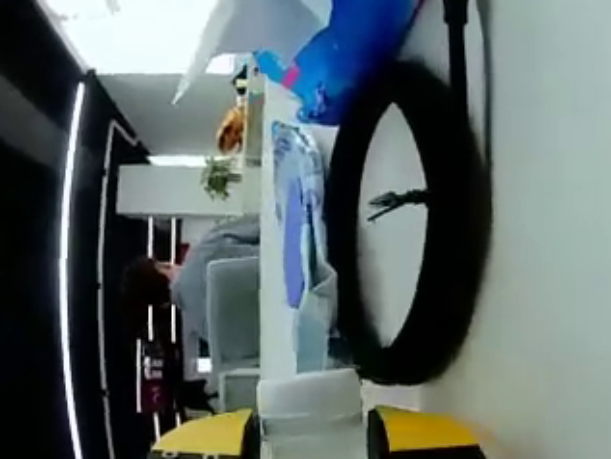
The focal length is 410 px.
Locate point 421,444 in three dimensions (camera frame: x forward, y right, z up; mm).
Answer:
(86, 27, -52)

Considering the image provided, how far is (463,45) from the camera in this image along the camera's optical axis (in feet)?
0.389

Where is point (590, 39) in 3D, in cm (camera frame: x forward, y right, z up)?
(7.0, 6.6, 4.4)

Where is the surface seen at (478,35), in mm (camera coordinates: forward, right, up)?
(118, 58, 66)

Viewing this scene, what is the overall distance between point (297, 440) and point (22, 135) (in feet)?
15.463

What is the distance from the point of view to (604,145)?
7.1 cm

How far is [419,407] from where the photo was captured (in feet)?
0.519

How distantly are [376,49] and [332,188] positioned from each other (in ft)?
0.292

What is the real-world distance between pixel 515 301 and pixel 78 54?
5.605 meters

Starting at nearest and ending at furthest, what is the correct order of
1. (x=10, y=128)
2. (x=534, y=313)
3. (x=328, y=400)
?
(x=534, y=313)
(x=328, y=400)
(x=10, y=128)

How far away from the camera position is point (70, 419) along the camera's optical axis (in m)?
3.963

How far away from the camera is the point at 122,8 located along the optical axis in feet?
11.638

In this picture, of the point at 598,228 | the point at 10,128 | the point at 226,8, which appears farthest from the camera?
the point at 10,128

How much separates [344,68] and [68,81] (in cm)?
542.8

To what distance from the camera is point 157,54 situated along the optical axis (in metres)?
4.439

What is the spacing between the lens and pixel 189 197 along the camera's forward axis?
549.2cm

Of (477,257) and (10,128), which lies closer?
(477,257)

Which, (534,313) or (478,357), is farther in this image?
(478,357)

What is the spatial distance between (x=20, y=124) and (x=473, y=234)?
185.46 inches

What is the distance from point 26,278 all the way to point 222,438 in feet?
15.336

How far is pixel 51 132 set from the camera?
406.2 centimetres

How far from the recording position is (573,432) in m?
0.074

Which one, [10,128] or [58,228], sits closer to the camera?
[10,128]
